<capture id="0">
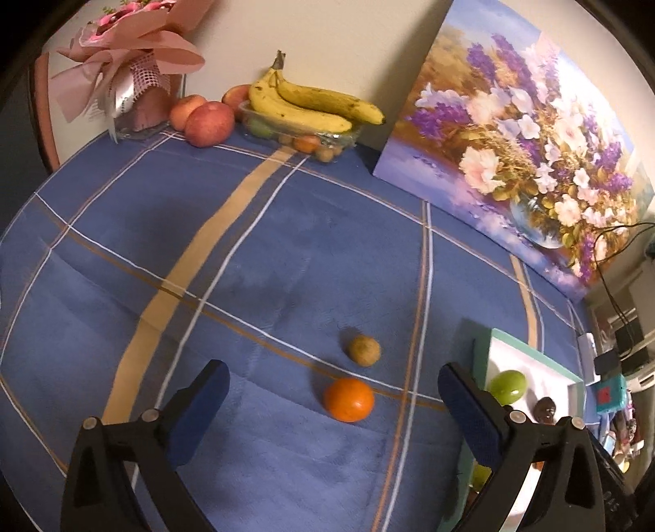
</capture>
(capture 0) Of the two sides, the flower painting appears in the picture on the right.
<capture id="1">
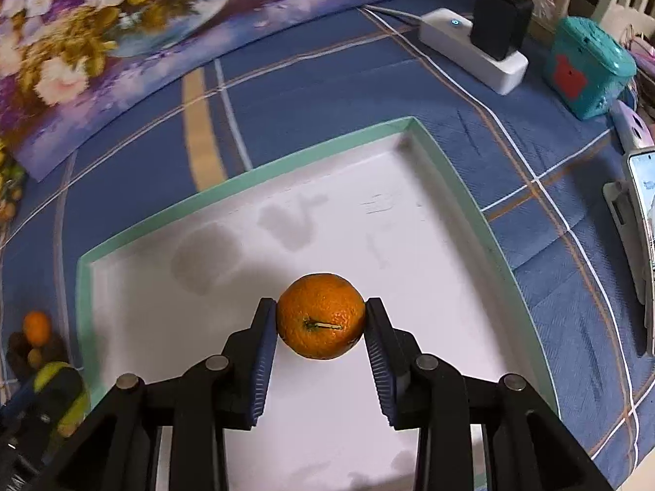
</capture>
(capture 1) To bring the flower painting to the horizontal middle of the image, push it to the right.
